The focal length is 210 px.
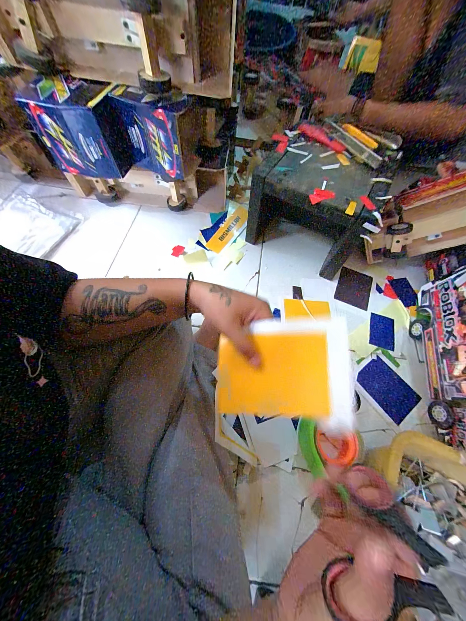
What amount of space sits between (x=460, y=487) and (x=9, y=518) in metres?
0.652

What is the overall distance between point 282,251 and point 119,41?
54.4cm

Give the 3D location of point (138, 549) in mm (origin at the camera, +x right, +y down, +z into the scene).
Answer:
(-108, 274, 240)

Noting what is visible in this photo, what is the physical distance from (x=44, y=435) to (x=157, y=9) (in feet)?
2.243

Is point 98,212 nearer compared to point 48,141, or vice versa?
point 48,141

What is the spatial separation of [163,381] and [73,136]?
0.532 metres

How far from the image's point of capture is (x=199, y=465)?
30.5 centimetres

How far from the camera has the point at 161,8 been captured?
344mm

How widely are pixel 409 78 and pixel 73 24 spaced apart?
790 mm

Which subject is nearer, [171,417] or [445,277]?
[171,417]

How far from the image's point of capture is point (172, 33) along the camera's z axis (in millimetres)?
380

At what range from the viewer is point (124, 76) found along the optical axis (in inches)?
17.58

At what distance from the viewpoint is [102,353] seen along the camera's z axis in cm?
35.7

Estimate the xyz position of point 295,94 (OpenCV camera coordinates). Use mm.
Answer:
(229, -791, 766)

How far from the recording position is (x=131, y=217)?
0.680 meters

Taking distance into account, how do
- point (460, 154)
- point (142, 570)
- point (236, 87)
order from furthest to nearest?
point (236, 87), point (460, 154), point (142, 570)

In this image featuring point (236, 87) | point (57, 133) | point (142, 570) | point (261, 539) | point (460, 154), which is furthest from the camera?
point (236, 87)

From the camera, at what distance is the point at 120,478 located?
0.976 ft

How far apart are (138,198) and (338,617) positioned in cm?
85.9

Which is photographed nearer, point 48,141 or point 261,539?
point 261,539

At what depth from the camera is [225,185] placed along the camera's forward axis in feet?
2.157

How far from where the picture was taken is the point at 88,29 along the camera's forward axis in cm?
41.1

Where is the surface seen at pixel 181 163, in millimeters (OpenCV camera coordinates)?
(-120, -339, 485)
